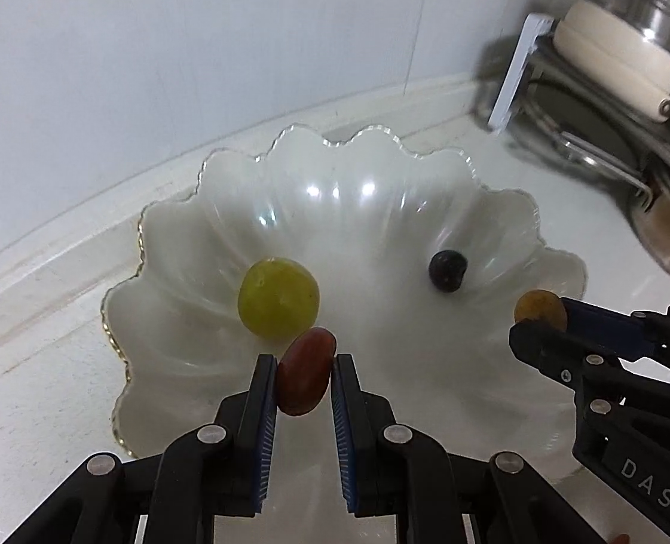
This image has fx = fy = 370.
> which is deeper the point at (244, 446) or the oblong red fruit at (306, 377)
The oblong red fruit at (306, 377)
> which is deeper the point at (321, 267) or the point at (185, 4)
The point at (321, 267)
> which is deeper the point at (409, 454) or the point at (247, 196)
The point at (247, 196)
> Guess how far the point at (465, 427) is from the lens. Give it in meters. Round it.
0.20 m
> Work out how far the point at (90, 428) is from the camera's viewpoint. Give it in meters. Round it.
0.18 m
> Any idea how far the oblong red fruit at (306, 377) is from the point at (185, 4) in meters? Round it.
0.21 m
